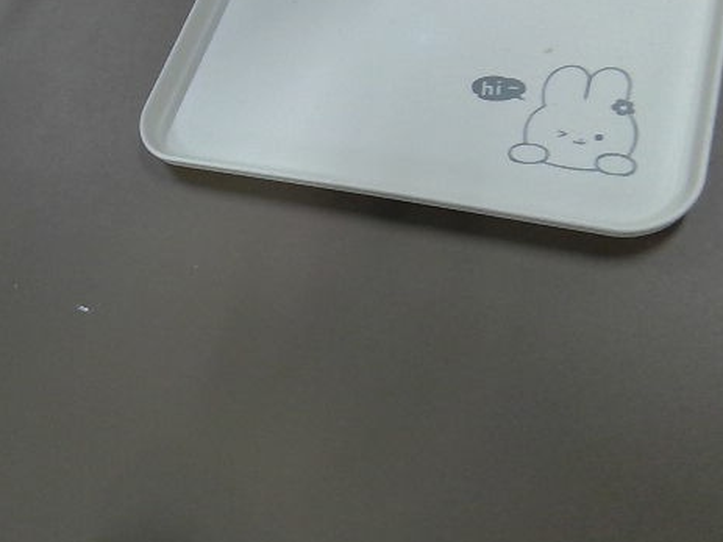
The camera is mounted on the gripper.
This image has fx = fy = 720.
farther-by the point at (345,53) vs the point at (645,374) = 10.7 cm.
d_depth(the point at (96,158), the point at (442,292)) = 8.7 cm.
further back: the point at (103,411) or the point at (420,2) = The point at (420,2).
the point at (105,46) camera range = 47.8 cm.
